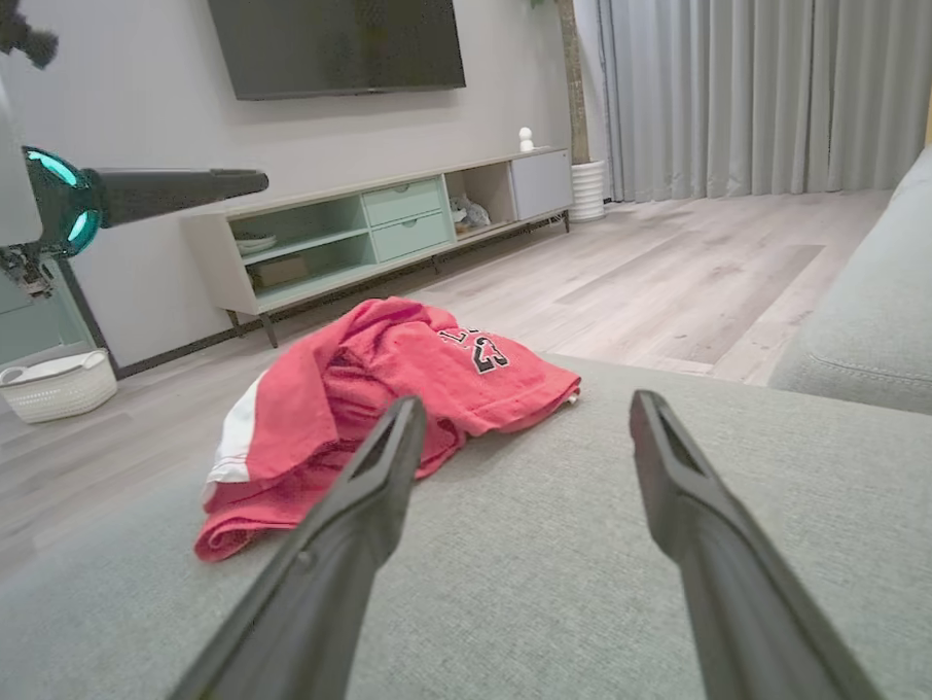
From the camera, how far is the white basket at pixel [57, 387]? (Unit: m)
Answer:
1.544 metres
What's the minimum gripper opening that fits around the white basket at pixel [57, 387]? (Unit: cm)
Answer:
19.5 centimetres
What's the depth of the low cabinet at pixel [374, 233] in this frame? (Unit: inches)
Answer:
84.3 inches
